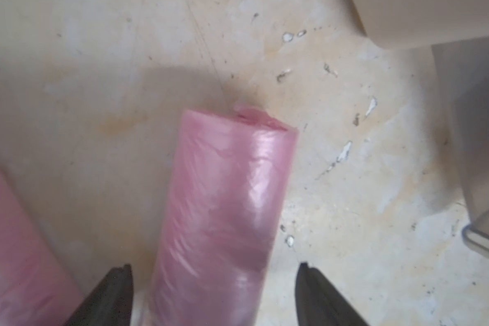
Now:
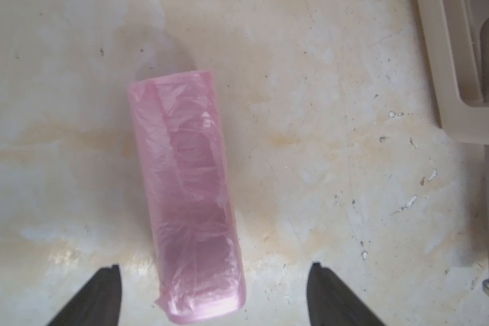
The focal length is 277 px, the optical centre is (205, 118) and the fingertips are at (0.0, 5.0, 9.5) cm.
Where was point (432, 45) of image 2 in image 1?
out of view
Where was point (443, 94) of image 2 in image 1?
out of view
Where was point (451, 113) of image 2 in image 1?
[368, 10]
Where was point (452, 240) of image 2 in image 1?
[415, 185]
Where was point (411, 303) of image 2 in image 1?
[371, 278]
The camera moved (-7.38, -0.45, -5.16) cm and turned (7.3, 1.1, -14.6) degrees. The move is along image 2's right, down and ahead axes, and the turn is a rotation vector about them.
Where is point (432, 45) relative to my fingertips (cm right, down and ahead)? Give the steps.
In image 1: out of view, so can't triangulate
Depth ≈ 15.5 cm
Right of the camera ≈ 12.7 cm
Down from the camera ≈ -3.9 cm
Offset = (right, down, depth) - fingertips = (12.7, -3.9, 15.5) - (0.0, 5.0, 9.5) = (12.7, -8.9, 6.0) cm
Would closing now pinch that exact spot? no
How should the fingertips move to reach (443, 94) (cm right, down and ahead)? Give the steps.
In image 1: out of view, so can't triangulate
Depth ≈ 15.6 cm
Right of the camera = (x - centre x) × depth / focal length = (443 - 205) × 15.6 / 277 = 13.4 cm
Down from the camera = (y - centre y) × depth / focal length = (94 - 118) × 15.6 / 277 = -1.4 cm
Offset = (right, down, depth) - fingertips = (13.4, -1.4, 15.6) - (0.0, 5.0, 9.5) = (13.4, -6.4, 6.1) cm
Would closing now pinch that exact spot? no
